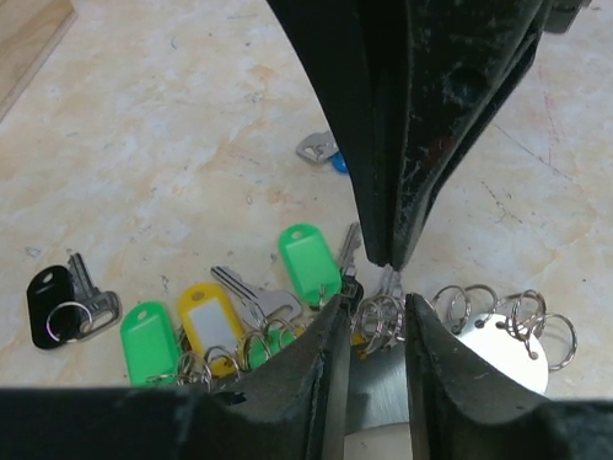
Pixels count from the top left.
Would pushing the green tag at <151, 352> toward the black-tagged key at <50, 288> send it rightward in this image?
no
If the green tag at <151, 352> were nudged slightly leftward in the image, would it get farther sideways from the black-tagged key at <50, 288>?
no
